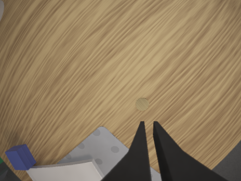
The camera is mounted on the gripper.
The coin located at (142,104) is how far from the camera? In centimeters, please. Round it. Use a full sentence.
The distance between the lens and the coin located at (142,104) is 23 cm.

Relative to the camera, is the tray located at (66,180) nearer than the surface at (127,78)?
no

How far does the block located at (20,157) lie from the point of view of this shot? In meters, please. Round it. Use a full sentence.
The distance from the camera to the block located at (20,157) is 0.25 m.

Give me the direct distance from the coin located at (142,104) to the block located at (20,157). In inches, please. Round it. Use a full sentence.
As the crow flies, the coin located at (142,104) to the block located at (20,157) is 12 in.

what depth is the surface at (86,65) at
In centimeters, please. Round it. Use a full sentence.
The camera is separated from the surface at (86,65) by 24 cm.

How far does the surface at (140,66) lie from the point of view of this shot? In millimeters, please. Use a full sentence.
The depth of the surface at (140,66) is 228 mm.

